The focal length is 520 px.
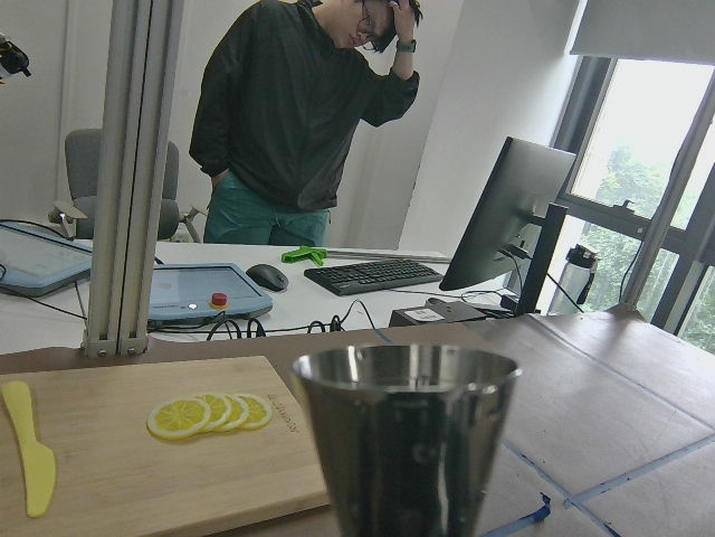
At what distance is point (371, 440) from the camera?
8.53 inches

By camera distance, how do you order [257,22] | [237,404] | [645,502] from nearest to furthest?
1. [237,404]
2. [645,502]
3. [257,22]

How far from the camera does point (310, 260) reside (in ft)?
4.760

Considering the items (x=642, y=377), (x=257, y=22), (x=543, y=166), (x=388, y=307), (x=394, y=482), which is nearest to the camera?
(x=394, y=482)

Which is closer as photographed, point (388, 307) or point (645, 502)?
point (645, 502)

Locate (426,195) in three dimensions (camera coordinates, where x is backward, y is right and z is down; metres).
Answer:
(-2.547, 0.334, -0.373)

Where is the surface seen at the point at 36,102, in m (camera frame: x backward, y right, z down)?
(-2.078, -1.293, -0.679)

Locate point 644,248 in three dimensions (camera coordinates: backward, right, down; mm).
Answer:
(-1266, 697, -55)

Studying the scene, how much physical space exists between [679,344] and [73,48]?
2337mm

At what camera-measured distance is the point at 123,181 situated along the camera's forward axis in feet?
1.777

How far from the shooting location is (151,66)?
1.700 ft

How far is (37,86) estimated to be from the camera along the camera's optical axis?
206.1 cm

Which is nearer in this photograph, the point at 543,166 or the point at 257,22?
the point at 543,166

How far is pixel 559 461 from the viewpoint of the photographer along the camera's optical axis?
629 mm

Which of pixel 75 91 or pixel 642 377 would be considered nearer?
pixel 642 377

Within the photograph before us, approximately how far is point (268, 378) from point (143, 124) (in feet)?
1.033

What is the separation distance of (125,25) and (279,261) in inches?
35.91

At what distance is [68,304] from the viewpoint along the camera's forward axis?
3.011ft

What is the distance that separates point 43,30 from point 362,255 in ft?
5.155

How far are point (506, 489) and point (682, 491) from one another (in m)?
0.248

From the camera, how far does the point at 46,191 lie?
7.297 feet

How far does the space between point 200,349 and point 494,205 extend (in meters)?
0.616

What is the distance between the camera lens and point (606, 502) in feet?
1.881
